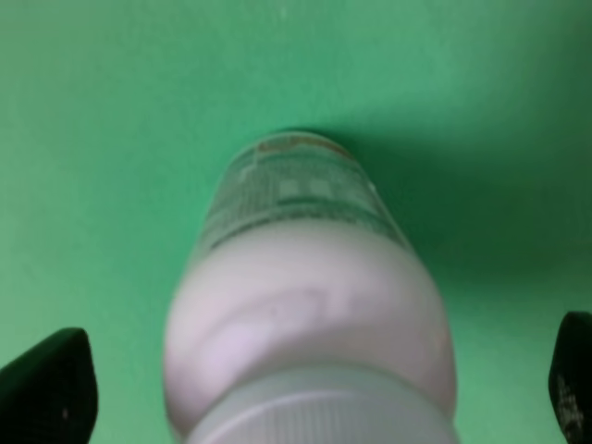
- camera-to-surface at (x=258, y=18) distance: 19.4 centimetres.
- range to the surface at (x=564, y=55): 20.2 centimetres.
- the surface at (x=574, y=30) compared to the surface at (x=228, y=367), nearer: The surface at (x=228, y=367).
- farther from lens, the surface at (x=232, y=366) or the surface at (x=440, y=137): The surface at (x=440, y=137).
